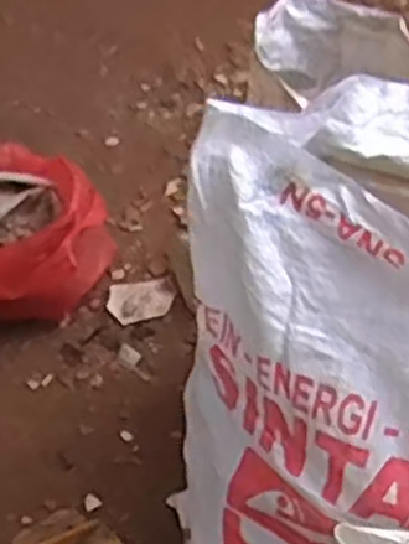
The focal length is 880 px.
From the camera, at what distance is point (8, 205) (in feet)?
5.953

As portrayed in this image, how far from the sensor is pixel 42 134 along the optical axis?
2.265 metres

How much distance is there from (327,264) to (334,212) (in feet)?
0.169

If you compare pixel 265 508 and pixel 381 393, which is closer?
pixel 381 393

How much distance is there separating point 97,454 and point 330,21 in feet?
2.947

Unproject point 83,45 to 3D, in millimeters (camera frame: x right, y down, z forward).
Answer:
(-324, -615, 2453)

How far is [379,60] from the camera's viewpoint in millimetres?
1340

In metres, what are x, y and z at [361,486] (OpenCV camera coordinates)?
(0.155, 0.212, 0.849)

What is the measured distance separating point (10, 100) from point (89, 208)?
2.286 feet

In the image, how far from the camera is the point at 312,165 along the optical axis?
2.693 ft

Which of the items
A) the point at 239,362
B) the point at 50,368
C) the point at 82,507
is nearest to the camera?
the point at 239,362

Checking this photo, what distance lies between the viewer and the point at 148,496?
63.13 inches

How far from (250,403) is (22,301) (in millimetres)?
929

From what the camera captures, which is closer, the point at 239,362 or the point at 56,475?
the point at 239,362

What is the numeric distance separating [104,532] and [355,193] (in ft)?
3.245

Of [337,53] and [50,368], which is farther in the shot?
[50,368]

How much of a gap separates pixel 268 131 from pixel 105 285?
1.122 m

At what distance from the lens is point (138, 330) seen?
72.66 inches

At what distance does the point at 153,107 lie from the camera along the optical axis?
2.332m

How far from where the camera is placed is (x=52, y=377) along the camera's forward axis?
1800 mm

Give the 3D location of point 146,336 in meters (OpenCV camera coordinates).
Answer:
(-0.118, 0.134, 1.832)

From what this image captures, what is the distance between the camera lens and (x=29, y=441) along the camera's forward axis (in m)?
1.715

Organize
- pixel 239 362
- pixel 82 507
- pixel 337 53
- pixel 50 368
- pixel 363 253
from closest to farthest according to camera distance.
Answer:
pixel 363 253 < pixel 239 362 < pixel 337 53 < pixel 82 507 < pixel 50 368
